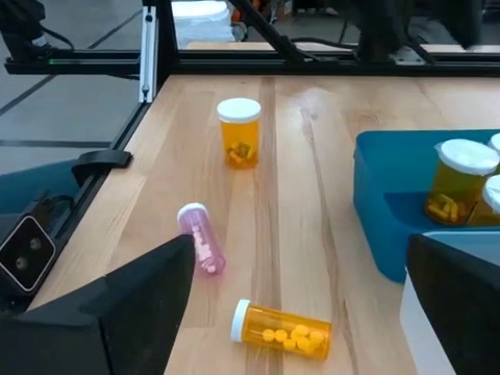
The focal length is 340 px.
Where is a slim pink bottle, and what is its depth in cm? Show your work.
Location: (193, 214)
Edges: (188, 204), (213, 274)
Size in the image = √((213 − 188)² + (274 − 204)²) = 74 px
Actual size ≈ 6.4 cm
Distance = focal length × actual size ÷ size in the image = 340 × 6.4 ÷ 74 = 29.4 cm
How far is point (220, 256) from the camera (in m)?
0.277
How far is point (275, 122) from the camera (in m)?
0.458
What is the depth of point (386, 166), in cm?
32.5
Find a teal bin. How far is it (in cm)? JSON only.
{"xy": [396, 154], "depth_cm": 31.8}
